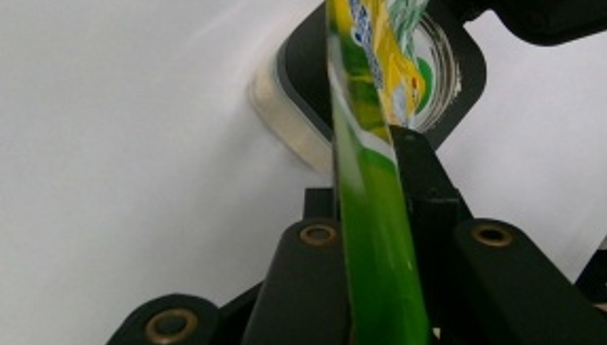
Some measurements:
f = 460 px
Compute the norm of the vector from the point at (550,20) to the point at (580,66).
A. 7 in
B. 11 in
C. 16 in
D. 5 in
A
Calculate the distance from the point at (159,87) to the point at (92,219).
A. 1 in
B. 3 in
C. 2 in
B
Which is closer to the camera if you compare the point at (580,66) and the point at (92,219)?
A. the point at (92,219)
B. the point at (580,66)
A
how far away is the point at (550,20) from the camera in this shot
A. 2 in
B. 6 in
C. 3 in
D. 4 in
B
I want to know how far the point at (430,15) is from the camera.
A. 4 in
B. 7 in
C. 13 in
B
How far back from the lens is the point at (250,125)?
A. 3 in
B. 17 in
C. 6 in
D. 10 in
D
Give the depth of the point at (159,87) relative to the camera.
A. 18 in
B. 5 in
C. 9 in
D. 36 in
C
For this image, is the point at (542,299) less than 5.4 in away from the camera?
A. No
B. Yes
B
